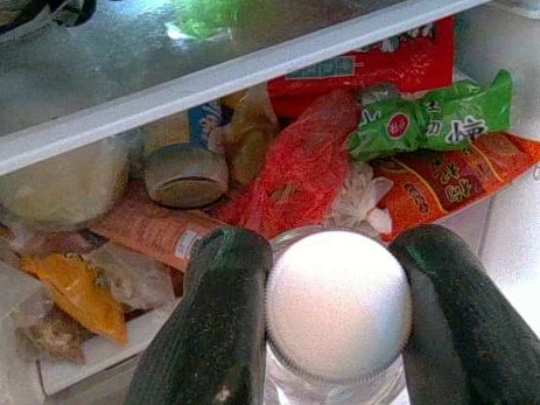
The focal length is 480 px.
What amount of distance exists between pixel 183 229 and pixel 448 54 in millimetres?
293

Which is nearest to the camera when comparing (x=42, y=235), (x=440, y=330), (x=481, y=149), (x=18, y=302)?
(x=440, y=330)

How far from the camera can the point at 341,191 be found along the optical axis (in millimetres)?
444

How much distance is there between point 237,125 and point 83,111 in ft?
0.574

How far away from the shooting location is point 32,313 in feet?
1.251

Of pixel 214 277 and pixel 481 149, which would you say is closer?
pixel 214 277

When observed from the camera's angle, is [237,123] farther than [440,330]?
Yes

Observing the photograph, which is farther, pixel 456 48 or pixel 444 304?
pixel 456 48

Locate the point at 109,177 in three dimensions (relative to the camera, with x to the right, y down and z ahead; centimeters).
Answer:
(-14.5, -2.2, 43.8)

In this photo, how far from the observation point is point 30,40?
1.537 ft

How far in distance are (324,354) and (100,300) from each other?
1.212ft

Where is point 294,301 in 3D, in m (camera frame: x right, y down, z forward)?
(0.004, 0.018, 0.083)

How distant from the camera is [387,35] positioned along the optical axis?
0.362m

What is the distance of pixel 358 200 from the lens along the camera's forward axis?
44.9 centimetres

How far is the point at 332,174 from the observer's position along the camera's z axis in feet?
1.424

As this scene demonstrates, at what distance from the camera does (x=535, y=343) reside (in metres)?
0.063

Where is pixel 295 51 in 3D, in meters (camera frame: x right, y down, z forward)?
(0.019, -0.108, 0.345)

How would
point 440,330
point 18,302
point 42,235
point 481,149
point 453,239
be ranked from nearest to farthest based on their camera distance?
point 440,330
point 453,239
point 18,302
point 42,235
point 481,149

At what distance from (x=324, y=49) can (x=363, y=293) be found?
0.954 ft

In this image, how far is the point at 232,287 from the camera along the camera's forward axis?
0.079m

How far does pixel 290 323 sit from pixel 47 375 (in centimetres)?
38.8

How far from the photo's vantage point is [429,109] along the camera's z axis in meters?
0.449

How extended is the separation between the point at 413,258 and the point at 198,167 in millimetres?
362
